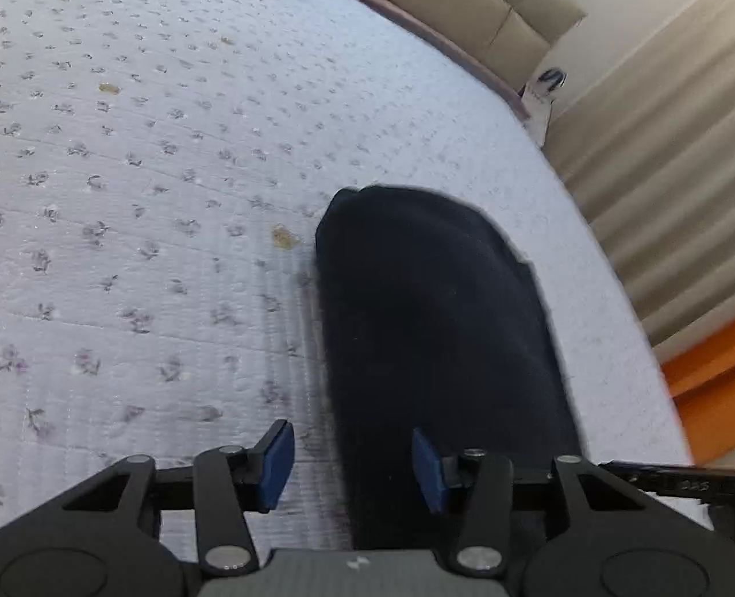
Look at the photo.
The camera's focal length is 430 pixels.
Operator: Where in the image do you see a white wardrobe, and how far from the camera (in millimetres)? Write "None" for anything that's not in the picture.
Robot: None
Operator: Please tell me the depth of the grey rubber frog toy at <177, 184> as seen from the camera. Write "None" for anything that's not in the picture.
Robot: None
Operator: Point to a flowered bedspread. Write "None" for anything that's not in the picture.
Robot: <99, 220>
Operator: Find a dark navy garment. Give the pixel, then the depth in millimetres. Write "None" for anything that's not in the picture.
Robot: <432, 312>, 251 millimeters
